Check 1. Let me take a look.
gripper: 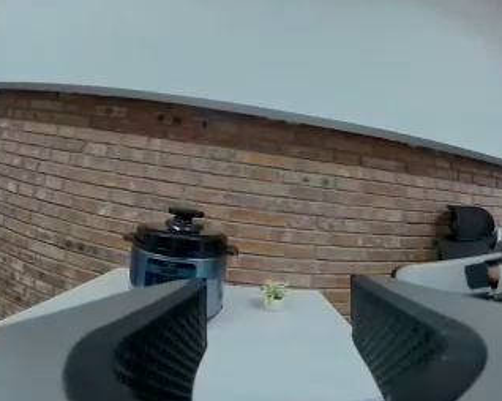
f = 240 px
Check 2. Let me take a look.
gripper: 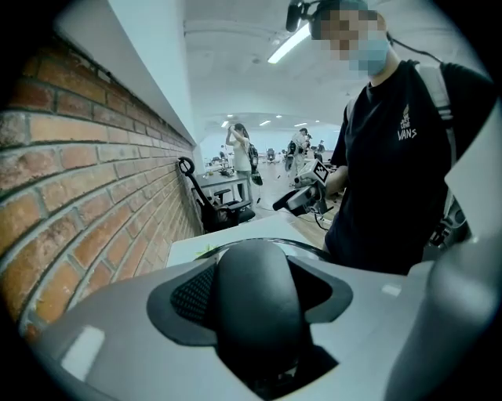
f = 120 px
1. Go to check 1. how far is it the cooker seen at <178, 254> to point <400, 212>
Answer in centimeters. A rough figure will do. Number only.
94
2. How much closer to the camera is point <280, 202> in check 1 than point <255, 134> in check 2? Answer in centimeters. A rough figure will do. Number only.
273
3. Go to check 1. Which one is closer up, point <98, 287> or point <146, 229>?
point <146, 229>
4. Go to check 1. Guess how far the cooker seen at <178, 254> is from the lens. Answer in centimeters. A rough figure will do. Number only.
53
